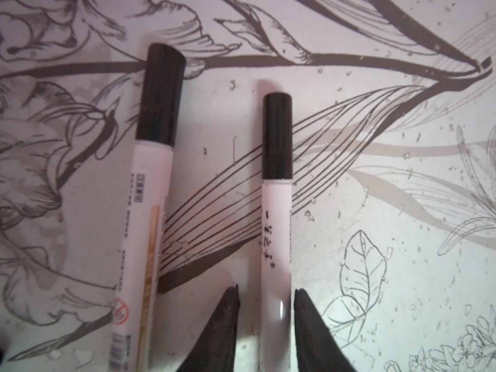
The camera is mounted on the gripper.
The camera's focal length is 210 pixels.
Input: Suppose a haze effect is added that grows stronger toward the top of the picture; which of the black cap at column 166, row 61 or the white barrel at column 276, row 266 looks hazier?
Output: the black cap
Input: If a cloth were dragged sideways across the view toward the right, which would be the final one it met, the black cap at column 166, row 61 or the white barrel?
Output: the white barrel
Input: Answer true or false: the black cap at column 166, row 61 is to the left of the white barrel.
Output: true
